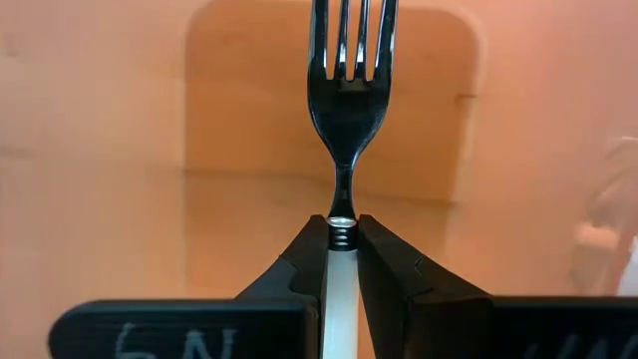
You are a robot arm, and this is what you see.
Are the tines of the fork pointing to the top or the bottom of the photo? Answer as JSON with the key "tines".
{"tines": "top"}

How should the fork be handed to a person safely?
Handle first, tines facing away from them

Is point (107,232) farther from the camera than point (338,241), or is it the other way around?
Point (107,232).

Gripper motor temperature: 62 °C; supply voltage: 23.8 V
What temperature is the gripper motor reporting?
62 °C

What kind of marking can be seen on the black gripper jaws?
Pale printed lettering

